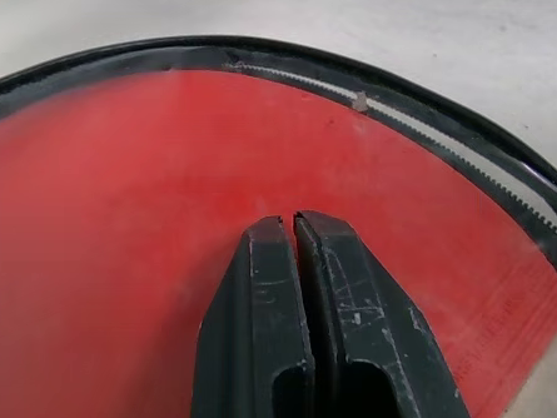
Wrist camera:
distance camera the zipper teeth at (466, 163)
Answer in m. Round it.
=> Depth: 0.13 metres.
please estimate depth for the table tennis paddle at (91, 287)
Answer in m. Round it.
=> Approximately 0.10 metres.
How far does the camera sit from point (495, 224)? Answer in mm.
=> It's 116 millimetres away.
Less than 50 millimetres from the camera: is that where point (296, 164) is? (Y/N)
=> N
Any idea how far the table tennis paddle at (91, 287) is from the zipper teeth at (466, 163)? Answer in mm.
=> Roughly 94 millimetres in a straight line.
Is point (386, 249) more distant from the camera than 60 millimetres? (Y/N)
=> Y
